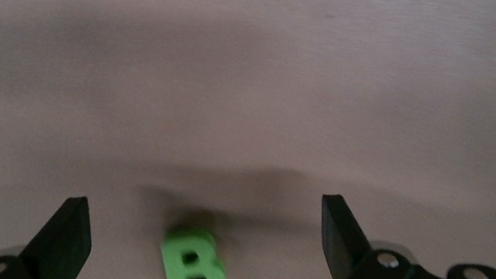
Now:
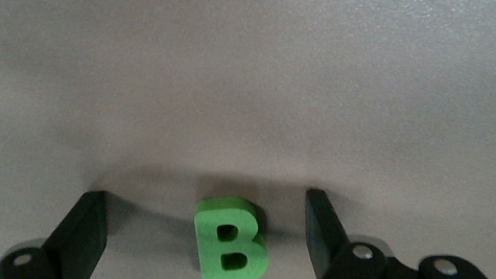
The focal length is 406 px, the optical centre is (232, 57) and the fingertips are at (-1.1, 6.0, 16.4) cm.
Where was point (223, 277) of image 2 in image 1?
out of view
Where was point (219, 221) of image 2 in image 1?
[182, 249]
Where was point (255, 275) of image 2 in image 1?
out of view
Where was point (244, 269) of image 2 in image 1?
out of view
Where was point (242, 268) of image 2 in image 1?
out of view
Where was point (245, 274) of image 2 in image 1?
out of view
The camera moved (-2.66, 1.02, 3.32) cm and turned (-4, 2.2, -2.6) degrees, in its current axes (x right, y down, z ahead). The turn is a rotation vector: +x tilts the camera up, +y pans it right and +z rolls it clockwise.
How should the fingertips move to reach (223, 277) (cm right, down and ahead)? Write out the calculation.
Match in image 1: out of view, so can't triangulate
Depth: about 14.7 cm
Right of the camera = (x - centre x) * depth / focal length = (223 - 232) * 14.7 / 406 = -0.3 cm
Down from the camera = (y - centre y) * depth / focal length = (277 - 57) * 14.7 / 406 = 8.0 cm
Offset = (right, down, depth) - fingertips = (-0.3, 8.0, 14.7) - (-1.1, 6.0, 16.4) = (0.8, 2.0, -1.7) cm
Would the fingertips close on that exact spot? no
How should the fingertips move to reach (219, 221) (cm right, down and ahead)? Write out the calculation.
Match in image 1: (182, 249)
Lens distortion: small
With the camera's turn undone = (182, 249) rotated by (4, -2.2, 2.6) degrees = (160, 214)
Parallax in x = 160 - 219 = -59 px
Pixels from centre = 160 - 232 = -72 px
Depth = (focal length * move right - pixels from centre * move ahead) / parallax = (406 * (-2.66) - (-72) * 3.32) / (-59) = (-1079.96 - (-239.04)) / (-59) = -840.92 / (-59) = 14.3 cm
Right of the camera = (x - centre x) * depth / focal length = (219 - 232) * 14.3 / 406 = -0.5 cm
Down from the camera = (y - centre y) * depth / focal length = (221 - 57) * 14.3 / 406 = 5.8 cm
Offset = (right, down, depth) - fingertips = (-0.5, 5.8, 14.3) - (-1.1, 6.0, 16.4) = (0.6, -0.2, -2.1) cm
Would the fingertips close on that exact spot? yes
